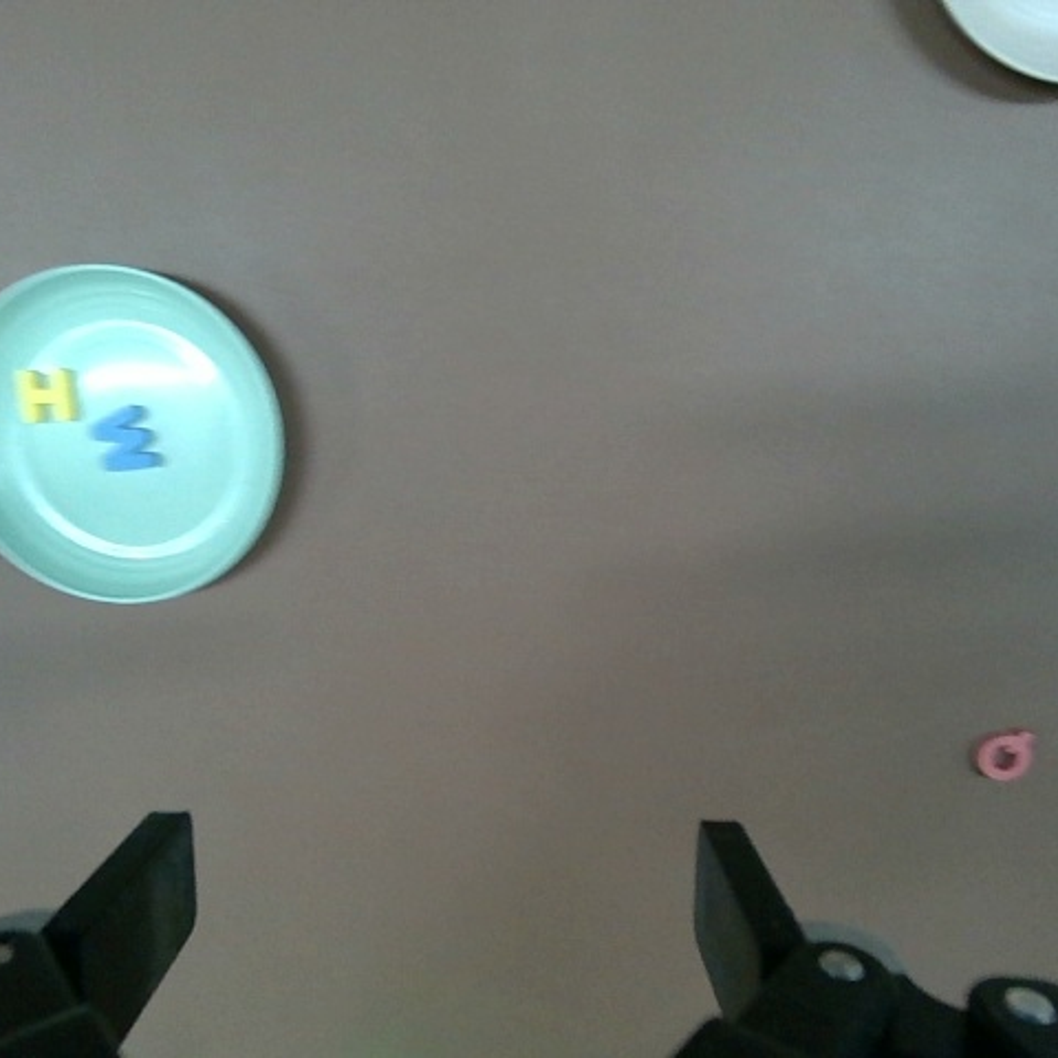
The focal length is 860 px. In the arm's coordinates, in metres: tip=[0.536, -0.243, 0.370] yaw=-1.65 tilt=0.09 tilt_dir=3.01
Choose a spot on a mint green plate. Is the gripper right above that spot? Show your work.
Mint green plate: at (210, 519)
Spot straight below the gripper: (487, 528)
Gap right in the image ≈ -0.170 m
Gap up in the image ≈ 0.012 m
Image right, in the arm's axes = (cos(yaw), sin(yaw)) = (cos(-1.65), sin(-1.65)) = (-0.079, -0.997)
Image up, in the arm's axes = (-sin(yaw), cos(yaw)) = (0.997, -0.079)
Move = gap right * image right + gap up * image up = -0.170 * (-0.079, -0.997) + 0.012 * (0.997, -0.079) = (0.025, 0.169) m
New position = tip + move = (0.536, -0.243) + (0.025, 0.169) = (0.561, -0.074) m
Length of the move = sqrt(0.025^2 + 0.169^2) = 0.171 m
Lined up (within 0.02 m)? 0.171 >= 0.02, so no
